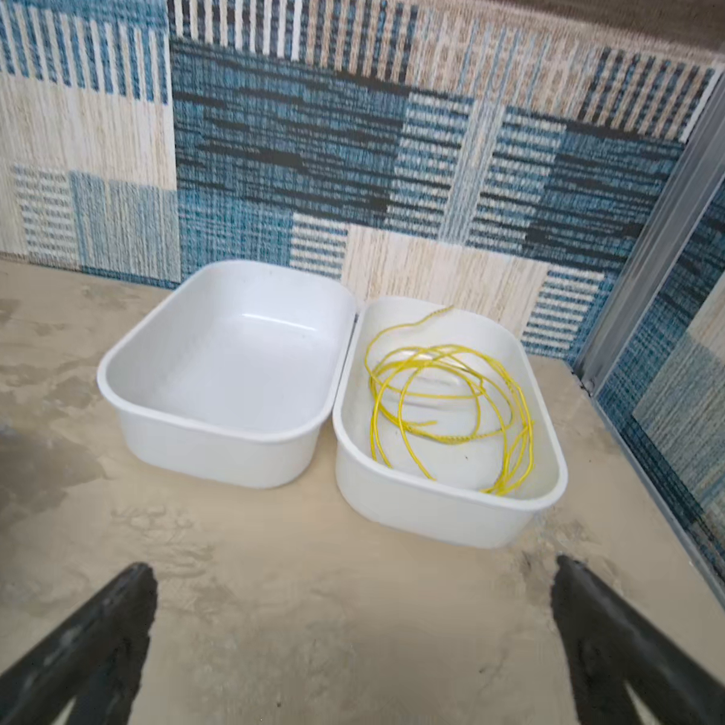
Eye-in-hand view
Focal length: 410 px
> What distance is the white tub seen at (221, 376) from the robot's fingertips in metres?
0.321 meters
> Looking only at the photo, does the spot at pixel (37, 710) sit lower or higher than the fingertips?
lower
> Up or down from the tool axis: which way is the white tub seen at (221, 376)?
down
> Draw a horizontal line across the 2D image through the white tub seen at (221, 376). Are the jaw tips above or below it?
below
